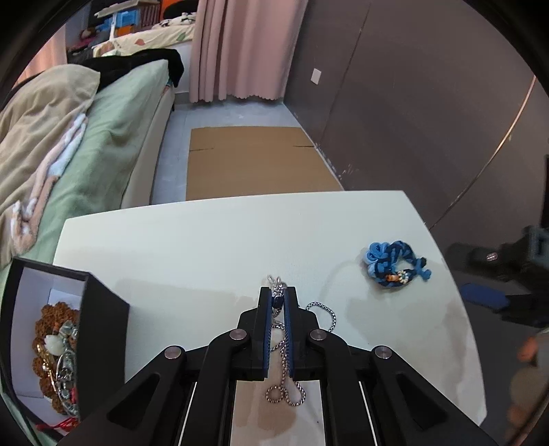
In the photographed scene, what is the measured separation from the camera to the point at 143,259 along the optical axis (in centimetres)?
15.3

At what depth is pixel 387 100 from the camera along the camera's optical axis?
57.2cm

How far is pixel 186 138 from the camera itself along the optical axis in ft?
3.240

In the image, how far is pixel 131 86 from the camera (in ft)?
1.343

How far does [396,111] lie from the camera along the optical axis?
1.810ft

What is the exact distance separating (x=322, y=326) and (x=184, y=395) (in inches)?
4.77

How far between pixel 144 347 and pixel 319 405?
0.134 m

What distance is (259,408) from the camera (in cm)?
11.0

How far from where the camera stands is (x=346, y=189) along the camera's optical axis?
0.937 m

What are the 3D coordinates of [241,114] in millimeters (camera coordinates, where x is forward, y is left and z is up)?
(1225, 230, 829)

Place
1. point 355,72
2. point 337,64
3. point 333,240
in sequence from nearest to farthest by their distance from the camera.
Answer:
point 333,240 → point 355,72 → point 337,64

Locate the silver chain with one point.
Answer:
[284, 394]

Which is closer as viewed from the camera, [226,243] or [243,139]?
[226,243]

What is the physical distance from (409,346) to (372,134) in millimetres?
798

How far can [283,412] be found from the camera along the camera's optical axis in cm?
11.0

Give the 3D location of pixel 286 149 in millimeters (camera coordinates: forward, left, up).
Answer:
(1057, -56, 477)

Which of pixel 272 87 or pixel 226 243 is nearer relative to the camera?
pixel 226 243

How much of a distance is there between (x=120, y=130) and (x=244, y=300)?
1.562ft
